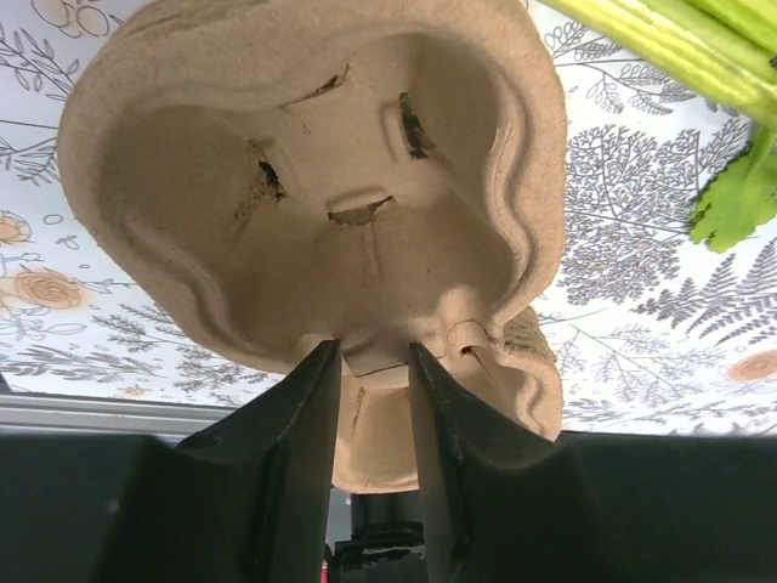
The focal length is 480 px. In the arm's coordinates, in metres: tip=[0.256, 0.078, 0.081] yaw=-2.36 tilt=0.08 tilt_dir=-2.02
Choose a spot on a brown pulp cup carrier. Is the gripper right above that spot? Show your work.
Brown pulp cup carrier: pixel (316, 182)
Going straight down, the gripper lands at: (374, 353)
Gap right in the picture: about -0.016 m
Gap up in the picture: about 0.034 m
Picture right, in the arm's axes = (cos(yaw), sin(yaw)) = (cos(-2.36), sin(-2.36)) = (-0.710, -0.704)
Picture up, in the arm's axes = (-sin(yaw), cos(yaw)) = (0.704, -0.710)
Move = gap right * picture right + gap up * picture up = -0.016 * (-0.710, -0.704) + 0.034 * (0.704, -0.710) = (0.035, -0.013) m
Target = tip + move = (0.256, 0.078) + (0.035, -0.013) = (0.291, 0.065) m
Distance to move = sqrt(0.035^2 + (-0.013)^2) = 0.037 m
Lined up (within 0.02 m)? 0.037 >= 0.02, so no
